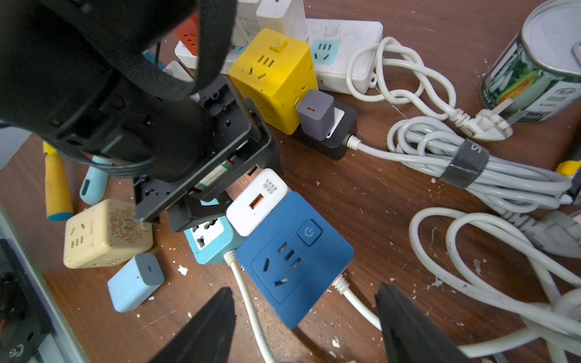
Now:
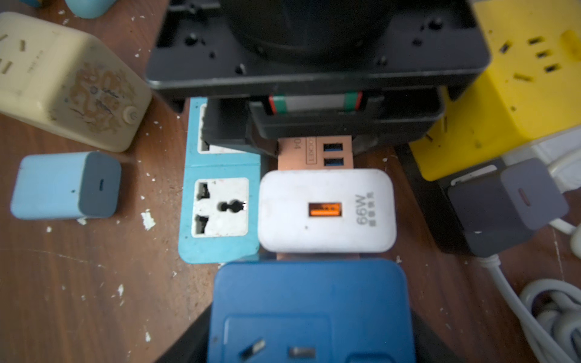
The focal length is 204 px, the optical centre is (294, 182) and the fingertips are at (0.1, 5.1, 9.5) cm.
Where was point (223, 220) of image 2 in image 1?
[210, 232]
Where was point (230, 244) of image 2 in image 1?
[218, 239]
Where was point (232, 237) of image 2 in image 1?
[218, 236]
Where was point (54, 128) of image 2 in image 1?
[113, 252]
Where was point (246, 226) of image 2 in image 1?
[221, 224]
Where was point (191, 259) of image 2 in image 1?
[205, 260]
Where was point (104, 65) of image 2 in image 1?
[119, 208]
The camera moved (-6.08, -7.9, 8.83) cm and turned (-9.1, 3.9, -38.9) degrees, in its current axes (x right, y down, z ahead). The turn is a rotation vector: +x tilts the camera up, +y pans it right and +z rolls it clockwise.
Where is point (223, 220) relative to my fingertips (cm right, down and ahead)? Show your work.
In image 1: (210, 232)
Lens distortion: small
With the camera's turn undone = (210, 232) rotated by (9.1, -3.9, 38.9) degrees = (192, 132)
Parallax in y = 132 − 220 = -88 px
Pixels from centre = 132 − 182 = -50 px
Depth = (focal length × move down − pixels from centre × move ahead) ÷ parallax = (204 × (-7.9) − (-50) × 8.83) ÷ (-88) = (-1611.6 − (-441.5)) ÷ (-88) = -1170.1 ÷ (-88) = 13.3 cm
Right of the camera ≈ -4.7 cm
Down from the camera ≈ 2.3 cm
From the fingertips = (right, down, depth) − fingertips = (-4.7, 2.3, 13.3) − (0.1, 5.1, 9.5) = (-4.8, -2.8, 3.8) cm
Is that point where the fingertips would close? no
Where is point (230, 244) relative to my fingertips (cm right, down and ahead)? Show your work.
In image 1: (218, 239)
Lens distortion: small
With the camera's turn undone = (218, 239) rotated by (9.1, -3.9, 38.9) degrees = (195, 143)
Parallax in y = 143 − 244 = -101 px
Pixels from centre = 143 − 182 = -39 px
Depth = (focal length × move down − pixels from centre × move ahead) ÷ parallax = (204 × (-7.9) − (-39) × 8.83) ÷ (-101) = (-1611.6 − (-344.37)) ÷ (-101) = -1267.23 ÷ (-101) = 12.5 cm
Right of the camera ≈ -4.0 cm
Down from the camera ≈ 3.6 cm
From the fingertips = (right, down, depth) − fingertips = (-4.0, 3.6, 12.5) − (0.1, 5.1, 9.5) = (-4.1, -1.5, 3.0) cm
Is that point where the fingertips would close? no
